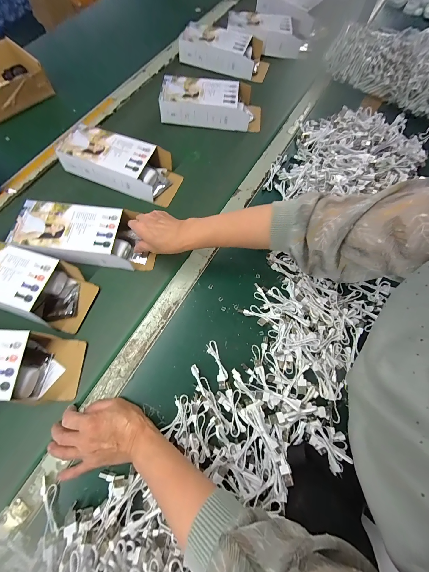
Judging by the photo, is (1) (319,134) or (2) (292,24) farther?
(2) (292,24)

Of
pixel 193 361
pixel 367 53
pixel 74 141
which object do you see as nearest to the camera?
pixel 193 361

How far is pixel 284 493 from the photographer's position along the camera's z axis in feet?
1.01

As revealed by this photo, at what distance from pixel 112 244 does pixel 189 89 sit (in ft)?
1.45

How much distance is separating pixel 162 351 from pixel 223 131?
558 millimetres

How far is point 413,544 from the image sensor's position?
175 mm

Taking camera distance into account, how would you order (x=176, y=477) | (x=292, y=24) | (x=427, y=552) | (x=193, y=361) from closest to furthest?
(x=427, y=552) → (x=176, y=477) → (x=193, y=361) → (x=292, y=24)

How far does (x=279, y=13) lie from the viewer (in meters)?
0.68

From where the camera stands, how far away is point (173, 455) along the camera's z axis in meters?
0.29

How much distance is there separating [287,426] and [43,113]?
0.94 meters

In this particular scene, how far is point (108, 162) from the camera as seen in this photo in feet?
1.57

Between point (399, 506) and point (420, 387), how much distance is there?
0.10 metres

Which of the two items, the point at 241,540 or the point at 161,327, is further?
the point at 161,327

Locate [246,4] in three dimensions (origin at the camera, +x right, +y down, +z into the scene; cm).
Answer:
(11.0, -96.9, 77.7)

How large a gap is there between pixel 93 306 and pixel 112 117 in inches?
19.91

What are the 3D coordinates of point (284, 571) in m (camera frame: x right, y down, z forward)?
(0.053, 0.215, 0.176)

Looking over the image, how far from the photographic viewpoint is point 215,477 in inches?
12.53

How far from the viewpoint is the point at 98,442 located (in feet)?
1.04

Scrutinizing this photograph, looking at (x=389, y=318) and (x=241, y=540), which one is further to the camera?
(x=389, y=318)

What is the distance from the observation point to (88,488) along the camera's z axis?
0.33m

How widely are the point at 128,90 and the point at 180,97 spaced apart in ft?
0.66

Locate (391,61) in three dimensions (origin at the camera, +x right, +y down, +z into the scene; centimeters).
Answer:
(43.3, -54.9, 55.3)

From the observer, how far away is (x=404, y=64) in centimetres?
55.5
